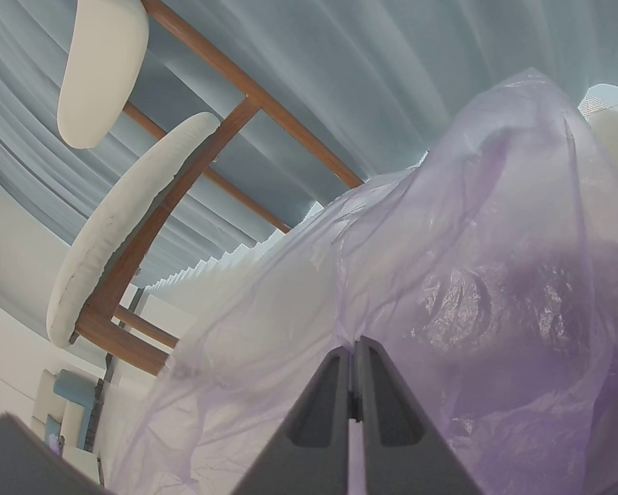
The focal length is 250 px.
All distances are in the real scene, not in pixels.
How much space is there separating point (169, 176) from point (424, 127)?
0.414 meters

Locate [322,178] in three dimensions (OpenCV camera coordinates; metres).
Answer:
(0.030, -0.161, 0.578)

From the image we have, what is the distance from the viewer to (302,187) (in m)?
0.640

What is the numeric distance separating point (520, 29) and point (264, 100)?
0.424 metres

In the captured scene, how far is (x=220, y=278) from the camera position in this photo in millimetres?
1109

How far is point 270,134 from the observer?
51.2 cm

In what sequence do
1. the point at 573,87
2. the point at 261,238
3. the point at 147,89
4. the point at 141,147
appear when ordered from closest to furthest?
the point at 573,87 → the point at 147,89 → the point at 141,147 → the point at 261,238

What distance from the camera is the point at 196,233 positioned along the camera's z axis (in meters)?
1.064

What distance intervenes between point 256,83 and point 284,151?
0.203m

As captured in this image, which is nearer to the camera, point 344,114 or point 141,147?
point 344,114

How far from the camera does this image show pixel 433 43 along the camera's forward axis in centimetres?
28.4

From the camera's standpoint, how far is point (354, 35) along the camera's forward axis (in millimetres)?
292

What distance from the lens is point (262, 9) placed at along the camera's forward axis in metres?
0.303

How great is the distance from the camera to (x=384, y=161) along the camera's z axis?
511 millimetres

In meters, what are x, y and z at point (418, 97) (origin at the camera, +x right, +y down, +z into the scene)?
(0.180, -0.255, 0.356)

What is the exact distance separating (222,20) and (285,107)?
18.6 cm

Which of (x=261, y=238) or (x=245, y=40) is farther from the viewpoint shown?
(x=261, y=238)

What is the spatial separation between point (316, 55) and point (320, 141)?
0.154 metres

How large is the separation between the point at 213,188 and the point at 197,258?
0.711 meters

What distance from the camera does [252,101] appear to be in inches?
14.45

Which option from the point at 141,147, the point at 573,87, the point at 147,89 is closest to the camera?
the point at 573,87

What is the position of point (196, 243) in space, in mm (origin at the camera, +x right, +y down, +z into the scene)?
(-528, -12, 1168)
